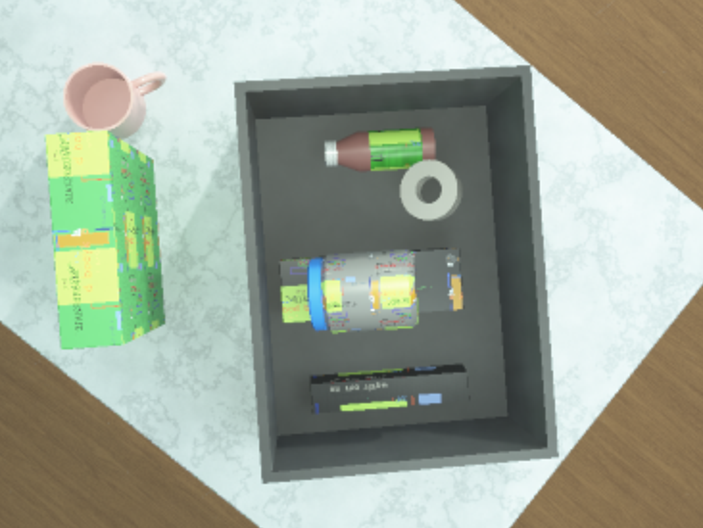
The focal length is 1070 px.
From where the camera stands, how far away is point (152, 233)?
4.026 ft

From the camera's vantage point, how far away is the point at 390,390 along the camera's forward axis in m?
1.245

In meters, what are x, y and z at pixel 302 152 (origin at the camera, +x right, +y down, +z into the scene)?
(-0.058, -0.134, 1.281)

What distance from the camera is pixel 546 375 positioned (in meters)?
1.077

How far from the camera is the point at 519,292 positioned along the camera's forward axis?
3.824 feet

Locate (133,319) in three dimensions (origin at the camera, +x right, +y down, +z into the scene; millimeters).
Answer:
(-212, 54, 1052)

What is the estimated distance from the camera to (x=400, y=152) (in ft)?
4.067

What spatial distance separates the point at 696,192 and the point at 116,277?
1.338 meters

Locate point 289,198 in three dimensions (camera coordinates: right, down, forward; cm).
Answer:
(-7.4, -7.8, 128.1)

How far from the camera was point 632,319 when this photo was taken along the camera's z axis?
1303mm

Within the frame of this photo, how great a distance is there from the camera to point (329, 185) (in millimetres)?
1283

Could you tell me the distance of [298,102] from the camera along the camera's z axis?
1.162m

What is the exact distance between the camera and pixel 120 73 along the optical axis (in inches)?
47.06
